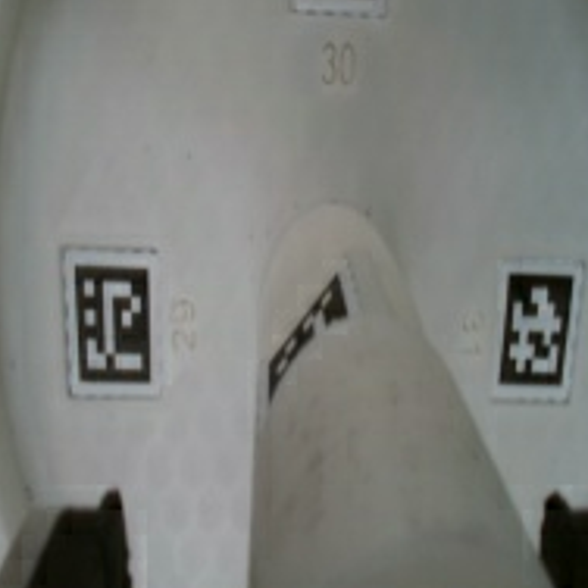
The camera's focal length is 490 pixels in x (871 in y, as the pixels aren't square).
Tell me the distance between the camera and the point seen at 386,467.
60 millimetres

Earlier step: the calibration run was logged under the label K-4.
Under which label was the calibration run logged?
K-4

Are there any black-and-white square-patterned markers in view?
Yes, there are.

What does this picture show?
A pale surface with numbered black-and-white coded markers, a large light-coloured rounded form in the middle, and dark gripper tips at the lower corners.

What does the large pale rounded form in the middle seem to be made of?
Possibly smooth plastic or painted metal

